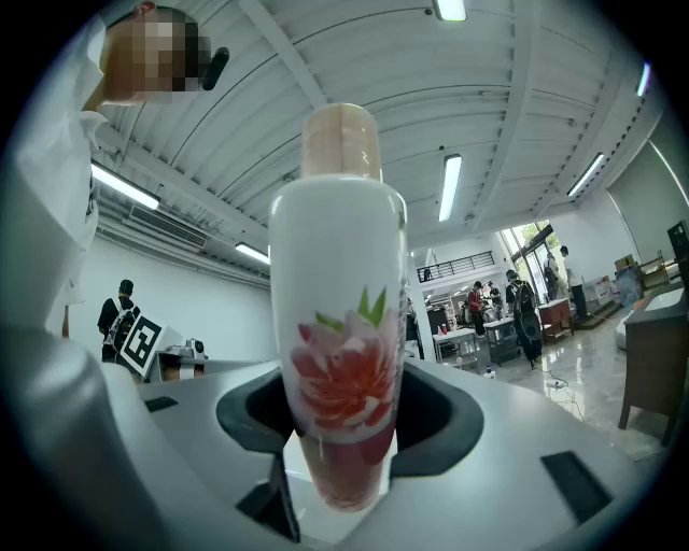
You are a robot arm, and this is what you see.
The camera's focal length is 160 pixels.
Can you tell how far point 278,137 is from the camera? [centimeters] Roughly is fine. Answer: 120 centimeters.
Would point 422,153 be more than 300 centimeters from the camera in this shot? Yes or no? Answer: No.
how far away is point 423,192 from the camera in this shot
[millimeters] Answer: 2131 millimeters.
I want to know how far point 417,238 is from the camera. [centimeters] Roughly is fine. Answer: 339 centimeters.
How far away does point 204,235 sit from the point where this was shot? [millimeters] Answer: 2060 millimeters.
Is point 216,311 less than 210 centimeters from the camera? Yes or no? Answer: No.
